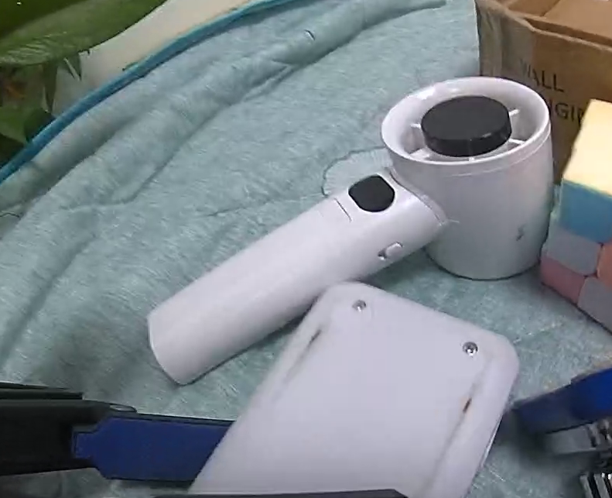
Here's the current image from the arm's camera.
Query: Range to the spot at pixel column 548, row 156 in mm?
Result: Around 146 millimetres
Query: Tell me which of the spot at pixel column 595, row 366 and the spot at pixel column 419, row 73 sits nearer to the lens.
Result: The spot at pixel column 595, row 366
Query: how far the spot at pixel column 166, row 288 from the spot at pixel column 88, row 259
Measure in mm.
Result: Around 70 millimetres
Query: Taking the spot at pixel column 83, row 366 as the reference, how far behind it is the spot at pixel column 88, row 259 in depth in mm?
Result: Around 57 millimetres
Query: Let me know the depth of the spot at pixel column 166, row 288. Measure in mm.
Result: Around 211 millimetres
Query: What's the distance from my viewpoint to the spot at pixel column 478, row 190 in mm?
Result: Around 147 millimetres
